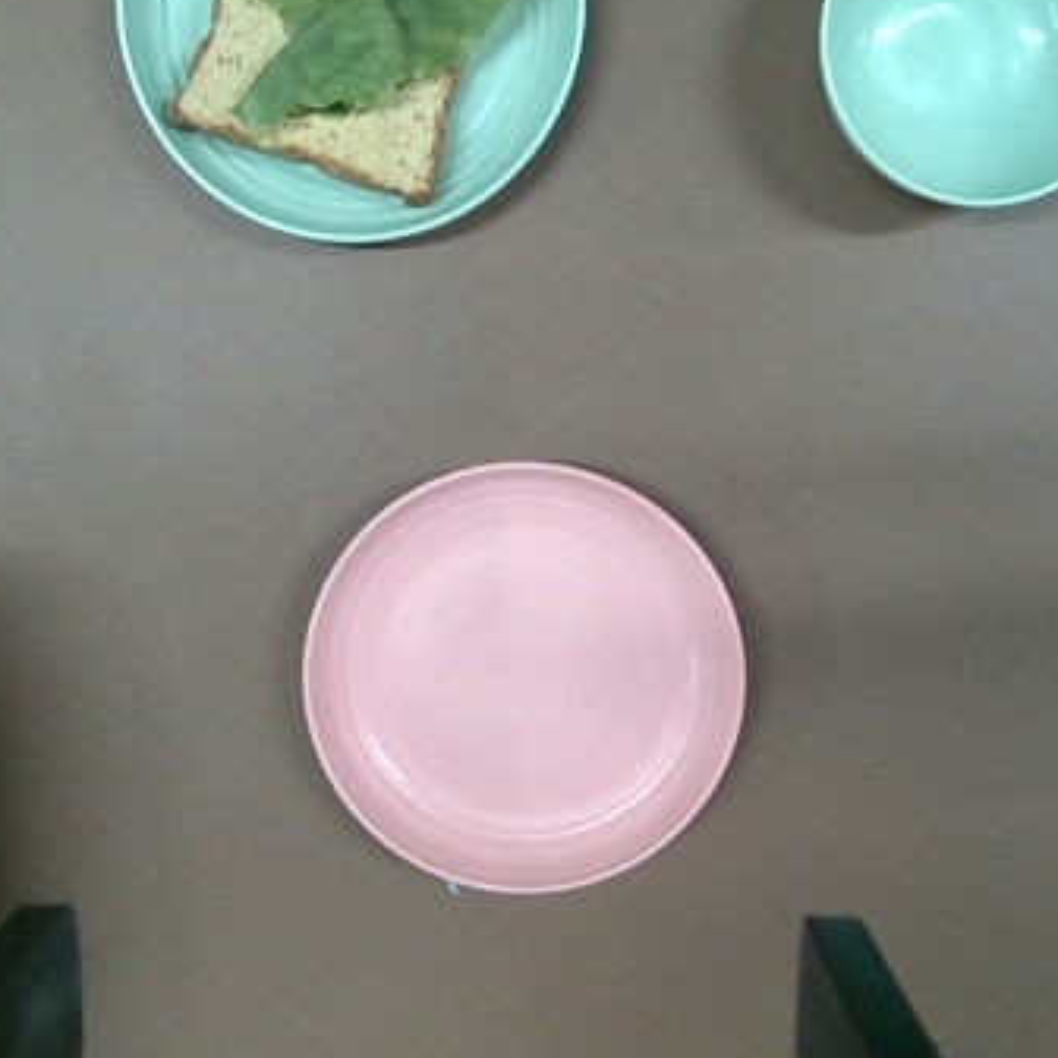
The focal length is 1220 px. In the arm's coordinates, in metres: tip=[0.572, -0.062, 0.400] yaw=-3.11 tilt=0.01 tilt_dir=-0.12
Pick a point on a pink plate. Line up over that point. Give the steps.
Pink plate: at (527, 678)
Spot straight below the gripper: (505, 580)
Gap right in the picture ~ 0.010 m
Gap up in the picture ~ -0.045 m
Picture right, in the arm's axes = (cos(yaw), sin(yaw)) = (cos(-3.11), sin(-3.11)) = (-1.000, -0.032)
Picture up, in the arm's axes = (-sin(yaw), cos(yaw)) = (0.032, -1.000)
Move = gap right * picture right + gap up * picture up = 0.010 * (-1.000, -0.032) + (-0.045) * (0.032, -1.000) = (-0.011, 0.045) m
Goal = tip + move = (0.572, -0.062) + (-0.011, 0.045) = (0.561, -0.017) m
Distance to move = sqrt((-0.011)**2 + 0.045**2) = 0.046 m
Lined up to begin with (within 0.02 m)? 0.046 >= 0.02, so no
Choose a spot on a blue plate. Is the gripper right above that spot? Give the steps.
Blue plate: at (521, 67)
Spot straight below the gripper: (505, 580)
Gap right in the picture ~ 0.012 m
Gap up in the picture ~ 0.226 m
Picture right, in the arm's axes = (cos(yaw), sin(yaw)) = (cos(-3.11), sin(-3.11)) = (-1.000, -0.032)
Picture up, in the arm's axes = (-sin(yaw), cos(yaw)) = (0.032, -1.000)
Move = gap right * picture right + gap up * picture up = 0.012 * (-1.000, -0.032) + 0.226 * (0.032, -1.000) = (-0.005, -0.226) m
Goal = tip + move = (0.572, -0.062) + (-0.005, -0.226) = (0.567, -0.288) m
Distance to move = sqrt((-0.005)**2 + (-0.226)**2) = 0.226 m
Lined up (within 0.02 m)? 0.226 >= 0.02, so no
